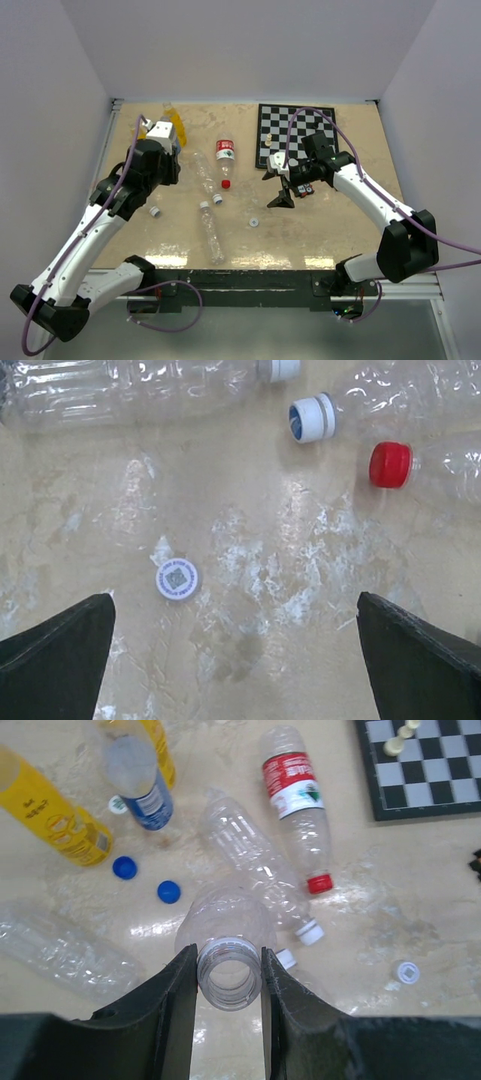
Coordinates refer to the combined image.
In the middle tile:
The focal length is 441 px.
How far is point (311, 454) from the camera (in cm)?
33.8
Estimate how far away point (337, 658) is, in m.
0.304
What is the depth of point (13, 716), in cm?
8.4
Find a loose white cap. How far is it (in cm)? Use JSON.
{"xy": [176, 580], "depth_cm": 29.8}
